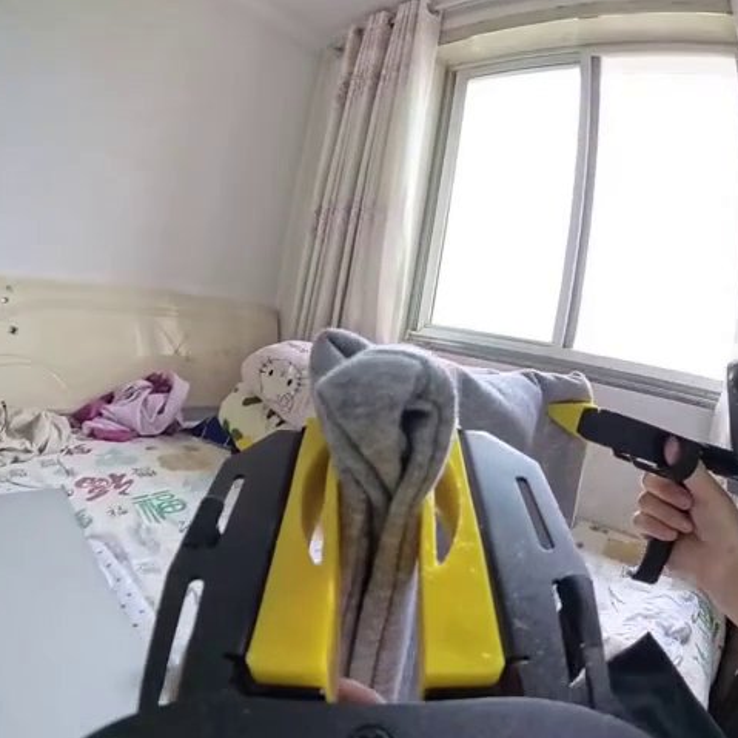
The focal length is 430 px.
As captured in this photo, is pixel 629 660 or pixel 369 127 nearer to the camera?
pixel 629 660

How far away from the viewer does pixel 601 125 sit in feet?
5.792

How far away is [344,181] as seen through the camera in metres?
2.309

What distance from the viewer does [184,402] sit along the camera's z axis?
2027 millimetres

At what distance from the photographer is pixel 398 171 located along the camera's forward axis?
2141mm

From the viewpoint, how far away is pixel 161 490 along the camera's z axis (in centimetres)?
135.5

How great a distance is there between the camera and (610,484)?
60.22 inches

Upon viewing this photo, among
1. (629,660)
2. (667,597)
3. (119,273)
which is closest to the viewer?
(629,660)

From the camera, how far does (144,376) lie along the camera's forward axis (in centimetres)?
212.3

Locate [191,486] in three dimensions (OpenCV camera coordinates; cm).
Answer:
(-64.0, 41.1, 144.3)

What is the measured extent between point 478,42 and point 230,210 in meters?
1.748

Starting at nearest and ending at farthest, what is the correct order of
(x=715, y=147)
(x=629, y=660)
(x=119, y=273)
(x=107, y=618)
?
1. (x=629, y=660)
2. (x=107, y=618)
3. (x=715, y=147)
4. (x=119, y=273)

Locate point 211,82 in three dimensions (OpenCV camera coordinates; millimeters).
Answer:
(-922, -1692, 2152)

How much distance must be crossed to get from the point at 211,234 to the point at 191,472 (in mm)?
1488

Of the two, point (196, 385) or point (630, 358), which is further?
point (196, 385)

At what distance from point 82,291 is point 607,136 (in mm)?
2691

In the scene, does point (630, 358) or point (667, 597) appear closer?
point (667, 597)

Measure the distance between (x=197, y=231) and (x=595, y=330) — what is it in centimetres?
218.4

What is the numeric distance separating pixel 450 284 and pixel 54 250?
2.076 meters

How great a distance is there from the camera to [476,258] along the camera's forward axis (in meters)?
2.240

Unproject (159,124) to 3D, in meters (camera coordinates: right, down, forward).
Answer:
(-1.141, -1.352, 2.013)

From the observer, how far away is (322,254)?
2.426 m

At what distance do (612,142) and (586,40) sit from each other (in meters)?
0.622
